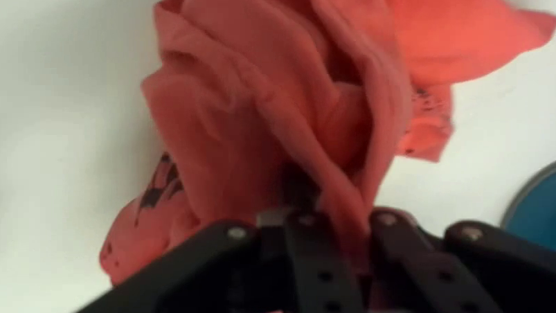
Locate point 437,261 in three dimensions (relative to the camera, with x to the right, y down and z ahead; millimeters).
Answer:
(32, 21, 108)

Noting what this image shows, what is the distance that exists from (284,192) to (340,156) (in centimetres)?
2.0

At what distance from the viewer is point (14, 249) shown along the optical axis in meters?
0.30

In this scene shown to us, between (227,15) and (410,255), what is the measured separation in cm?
9.8

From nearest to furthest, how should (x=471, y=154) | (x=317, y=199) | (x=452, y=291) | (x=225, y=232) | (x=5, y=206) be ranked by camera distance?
(x=452, y=291) < (x=225, y=232) < (x=317, y=199) < (x=5, y=206) < (x=471, y=154)

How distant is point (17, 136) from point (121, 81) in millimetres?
68

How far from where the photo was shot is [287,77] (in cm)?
15.7

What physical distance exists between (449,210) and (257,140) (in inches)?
10.43

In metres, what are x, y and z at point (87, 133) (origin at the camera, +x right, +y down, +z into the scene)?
(-0.112, -0.013, 0.289)

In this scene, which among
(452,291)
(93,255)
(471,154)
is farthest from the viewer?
(471,154)

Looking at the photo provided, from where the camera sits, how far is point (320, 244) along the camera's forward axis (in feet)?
0.39

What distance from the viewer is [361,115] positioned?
15.4 cm

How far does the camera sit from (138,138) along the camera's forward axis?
0.30 metres

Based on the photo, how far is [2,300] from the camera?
309mm

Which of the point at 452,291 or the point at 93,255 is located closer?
the point at 452,291

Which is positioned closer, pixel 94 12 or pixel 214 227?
pixel 214 227

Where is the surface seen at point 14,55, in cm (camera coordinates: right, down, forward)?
(-14.4, -5.5, 26.2)

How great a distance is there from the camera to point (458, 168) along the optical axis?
37.5cm

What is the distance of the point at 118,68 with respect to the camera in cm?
28.1

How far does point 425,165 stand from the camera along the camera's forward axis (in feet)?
1.20

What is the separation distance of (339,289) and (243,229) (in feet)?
0.11

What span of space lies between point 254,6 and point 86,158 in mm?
175

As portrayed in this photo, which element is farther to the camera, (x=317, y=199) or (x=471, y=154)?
(x=471, y=154)
